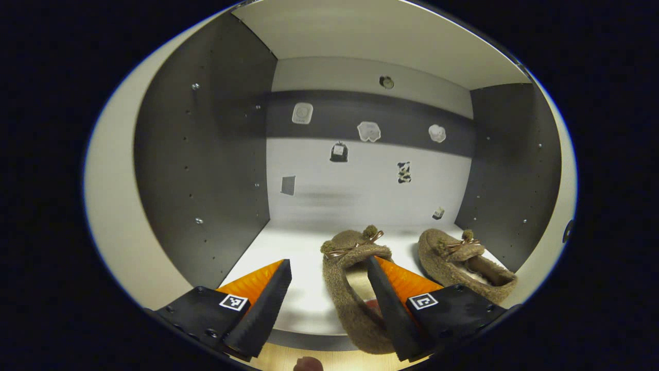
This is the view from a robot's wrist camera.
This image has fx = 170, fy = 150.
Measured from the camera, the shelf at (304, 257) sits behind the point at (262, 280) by 15.9 centimetres.
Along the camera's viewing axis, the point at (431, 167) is 32.5 centimetres out.
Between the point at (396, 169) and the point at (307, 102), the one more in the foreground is the point at (307, 102).
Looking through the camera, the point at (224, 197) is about 19.1 centimetres away.
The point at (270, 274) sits 11.2 centimetres from the camera.
